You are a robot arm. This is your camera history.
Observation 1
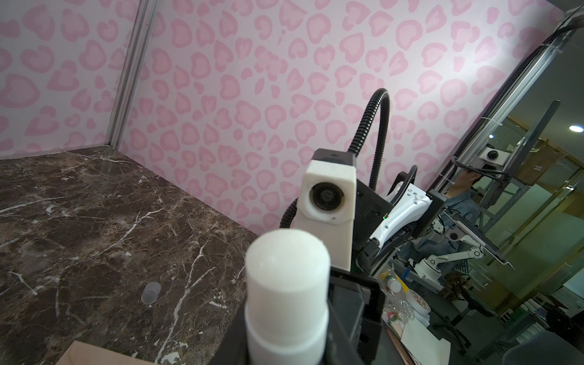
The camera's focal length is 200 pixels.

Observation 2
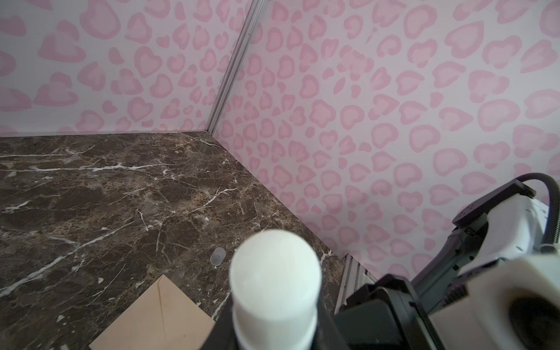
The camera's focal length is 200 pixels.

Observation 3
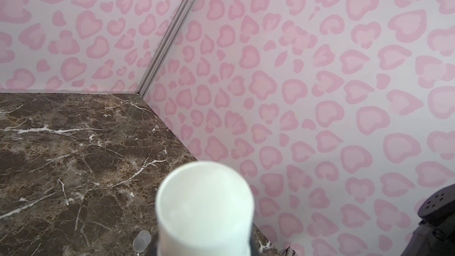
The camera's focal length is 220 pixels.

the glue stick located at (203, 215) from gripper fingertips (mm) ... 46
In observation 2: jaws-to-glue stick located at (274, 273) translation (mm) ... right 1; up 38; back 23
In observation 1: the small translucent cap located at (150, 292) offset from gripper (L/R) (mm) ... left 230
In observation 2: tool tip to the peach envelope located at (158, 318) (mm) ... 305
